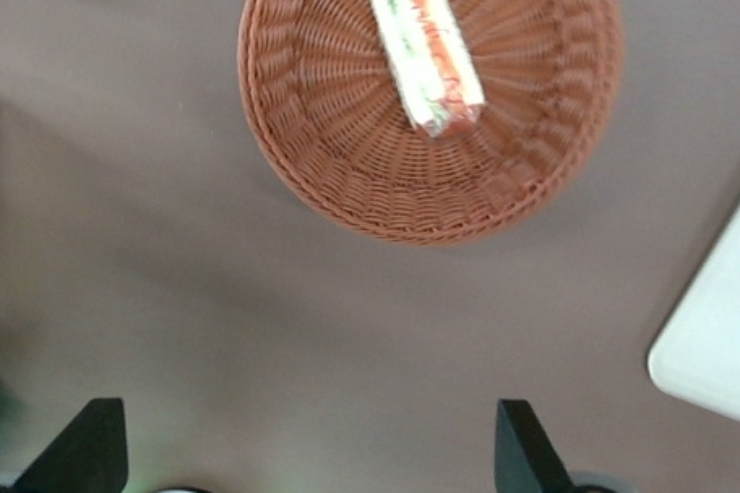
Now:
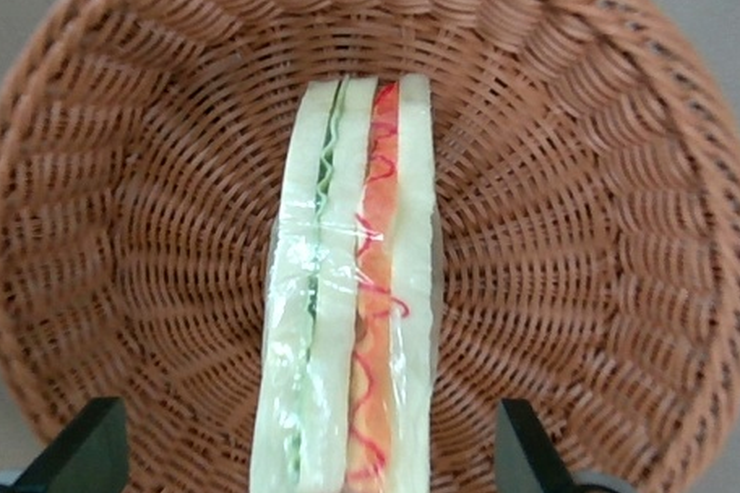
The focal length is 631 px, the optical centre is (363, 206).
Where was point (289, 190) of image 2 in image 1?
[379, 11]
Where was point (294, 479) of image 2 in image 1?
[426, 98]
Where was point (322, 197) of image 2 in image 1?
[394, 7]
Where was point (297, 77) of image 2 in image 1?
out of view
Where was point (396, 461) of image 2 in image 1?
[463, 79]
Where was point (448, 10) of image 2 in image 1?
out of view
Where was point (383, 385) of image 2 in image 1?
[447, 56]
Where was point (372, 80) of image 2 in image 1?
out of view
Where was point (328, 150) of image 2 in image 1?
out of view
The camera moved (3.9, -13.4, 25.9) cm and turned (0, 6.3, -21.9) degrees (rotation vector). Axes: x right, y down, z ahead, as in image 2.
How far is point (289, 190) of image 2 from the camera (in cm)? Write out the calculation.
Match in image 1: (379, 11)
Lens distortion: small
Without the rotation = (379, 11) rotated by (0, -6.3, 21.9) degrees = (383, 19)
Disparity in y = 19 - 190 = -171 px
Pixels from centre = 19 - 206 = -187 px
Depth = (focal length * move down - pixels from centre * move ahead) / disparity = (631 * (-13.4) - (-187) * 25.9) / (-171) = (-8455.4 - (-4843.3)) / (-171) = -3612.1 / (-171) = 21.1 cm
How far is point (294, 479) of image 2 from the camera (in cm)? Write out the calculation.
Match in image 1: (426, 98)
Lens distortion: small
Without the rotation = (426, 98) rotated by (0, -6.3, 21.9) degrees = (393, 117)
Disparity in y = 117 - 479 = -362 px
Pixels from centre = 117 - 206 = -89 px
Depth = (focal length * move down - pixels from centre * move ahead) / disparity = (631 * (-13.4) - (-89) * 25.9) / (-362) = (-8455.4 - (-2305.1)) / (-362) = -6150.3 / (-362) = 17.0 cm
